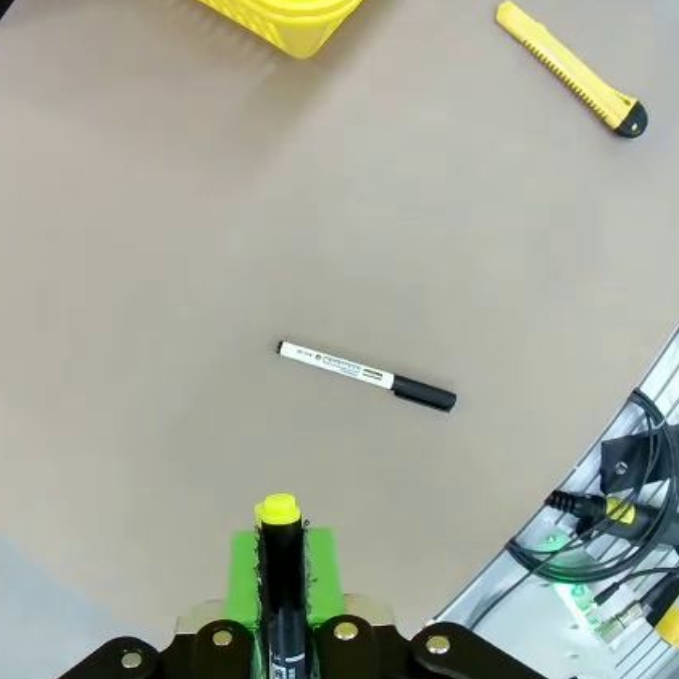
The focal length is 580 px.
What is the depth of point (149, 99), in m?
0.383
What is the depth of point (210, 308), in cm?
42.4
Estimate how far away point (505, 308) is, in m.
0.409
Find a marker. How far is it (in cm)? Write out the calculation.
Position in the image: (404, 387)
Edges: (278, 345), (454, 404)
Apparent size = sqrt((454 - 278)^2 + (404 - 345)^2) = 186 px
True size: about 13.9 cm
Depth = focal length * true size / apparent size = 580 * 13.9 / 186 = 43.3 cm
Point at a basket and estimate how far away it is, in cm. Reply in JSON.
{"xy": [292, 16], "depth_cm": 20.5}
